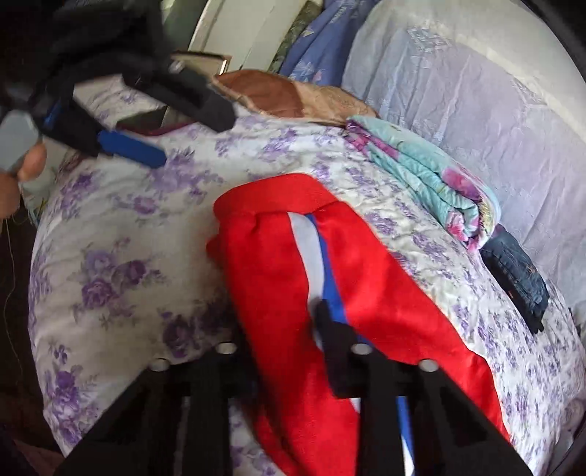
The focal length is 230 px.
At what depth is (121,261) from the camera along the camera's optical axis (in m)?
0.11

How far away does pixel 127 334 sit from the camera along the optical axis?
8.5 centimetres

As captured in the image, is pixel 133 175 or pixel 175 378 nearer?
pixel 175 378

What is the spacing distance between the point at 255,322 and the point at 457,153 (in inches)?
33.45

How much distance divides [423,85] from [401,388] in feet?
3.08

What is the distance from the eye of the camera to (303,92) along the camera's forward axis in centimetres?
51.8

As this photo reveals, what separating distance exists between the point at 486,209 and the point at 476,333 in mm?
232

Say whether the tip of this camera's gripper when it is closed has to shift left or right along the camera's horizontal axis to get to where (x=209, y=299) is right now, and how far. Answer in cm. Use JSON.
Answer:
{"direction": "left", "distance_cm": 4.9}

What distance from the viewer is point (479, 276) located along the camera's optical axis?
340 mm

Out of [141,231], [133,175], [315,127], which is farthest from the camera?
[315,127]

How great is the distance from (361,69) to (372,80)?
8.2cm

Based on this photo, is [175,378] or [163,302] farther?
[163,302]

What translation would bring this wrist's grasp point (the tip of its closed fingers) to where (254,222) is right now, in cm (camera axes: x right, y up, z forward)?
(-2.4, 5.3, 0.4)

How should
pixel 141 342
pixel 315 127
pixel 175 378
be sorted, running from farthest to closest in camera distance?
pixel 315 127 → pixel 141 342 → pixel 175 378

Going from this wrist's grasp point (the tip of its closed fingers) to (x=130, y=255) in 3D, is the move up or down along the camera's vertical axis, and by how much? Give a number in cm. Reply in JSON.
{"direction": "up", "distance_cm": 3.3}

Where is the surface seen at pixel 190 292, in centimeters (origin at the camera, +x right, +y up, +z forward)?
(-5.8, -2.4, 11.8)

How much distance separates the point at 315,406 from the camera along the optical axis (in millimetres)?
81

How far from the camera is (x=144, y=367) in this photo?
0.258 feet

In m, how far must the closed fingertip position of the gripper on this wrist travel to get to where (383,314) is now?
0.06

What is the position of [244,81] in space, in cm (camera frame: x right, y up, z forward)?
(-12.6, 43.6, 45.6)

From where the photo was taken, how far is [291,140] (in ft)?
1.18

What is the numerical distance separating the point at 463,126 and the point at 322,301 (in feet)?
2.75

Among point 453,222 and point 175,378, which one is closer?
point 175,378

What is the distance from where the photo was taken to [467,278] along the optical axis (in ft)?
0.98

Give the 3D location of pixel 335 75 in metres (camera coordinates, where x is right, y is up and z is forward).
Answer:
(0.198, 0.829, 0.830)

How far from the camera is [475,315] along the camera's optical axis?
0.794 ft

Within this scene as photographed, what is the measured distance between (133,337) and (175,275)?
4.6 centimetres
